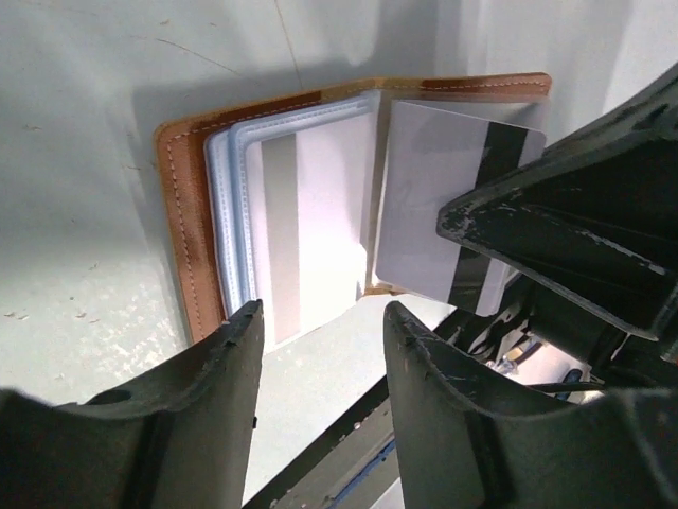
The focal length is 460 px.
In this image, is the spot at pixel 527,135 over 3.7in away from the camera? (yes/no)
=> yes
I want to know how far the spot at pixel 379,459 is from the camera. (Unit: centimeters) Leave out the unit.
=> 33.1
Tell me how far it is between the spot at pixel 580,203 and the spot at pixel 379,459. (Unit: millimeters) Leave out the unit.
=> 253
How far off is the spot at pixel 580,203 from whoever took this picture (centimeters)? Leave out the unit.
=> 14.6
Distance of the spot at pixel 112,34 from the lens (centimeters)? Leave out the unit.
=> 10.8
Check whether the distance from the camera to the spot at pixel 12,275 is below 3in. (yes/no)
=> no
